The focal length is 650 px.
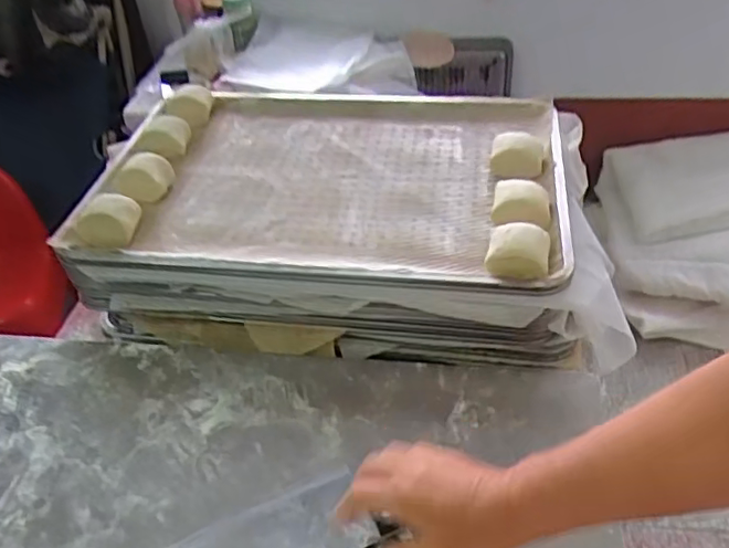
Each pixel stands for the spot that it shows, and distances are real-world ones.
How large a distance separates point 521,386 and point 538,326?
0.232 feet

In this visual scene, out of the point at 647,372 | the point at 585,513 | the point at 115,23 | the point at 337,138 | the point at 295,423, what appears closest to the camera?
the point at 585,513

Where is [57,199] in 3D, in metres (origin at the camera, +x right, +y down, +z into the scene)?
(-0.937, -0.228, 1.997)

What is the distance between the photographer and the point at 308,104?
1.031 meters

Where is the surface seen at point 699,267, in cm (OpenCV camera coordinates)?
(86.8, -1.6, 169.3)

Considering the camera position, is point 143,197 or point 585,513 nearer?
point 585,513

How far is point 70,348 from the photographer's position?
0.764 metres

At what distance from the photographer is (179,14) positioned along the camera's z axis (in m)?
1.973

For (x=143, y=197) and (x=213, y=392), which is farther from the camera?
(x=143, y=197)

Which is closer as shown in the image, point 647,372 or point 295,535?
point 295,535

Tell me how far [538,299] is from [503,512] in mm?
275

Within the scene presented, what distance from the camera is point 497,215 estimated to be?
0.745 metres

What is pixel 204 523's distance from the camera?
0.596m

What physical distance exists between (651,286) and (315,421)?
131.4 centimetres

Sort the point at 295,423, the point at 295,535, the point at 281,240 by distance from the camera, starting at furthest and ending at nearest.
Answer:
the point at 281,240 > the point at 295,423 > the point at 295,535

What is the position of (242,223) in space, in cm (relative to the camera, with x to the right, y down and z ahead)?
(-15.0, -6.2, 80.3)

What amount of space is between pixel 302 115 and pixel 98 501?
0.628m

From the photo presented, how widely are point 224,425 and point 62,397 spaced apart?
0.197 meters

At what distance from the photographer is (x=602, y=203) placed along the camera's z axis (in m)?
1.924

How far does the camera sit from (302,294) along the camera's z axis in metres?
0.715

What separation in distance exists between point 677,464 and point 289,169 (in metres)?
0.616

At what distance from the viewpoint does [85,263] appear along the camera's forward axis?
2.458 feet

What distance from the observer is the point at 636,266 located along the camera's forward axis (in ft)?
5.656
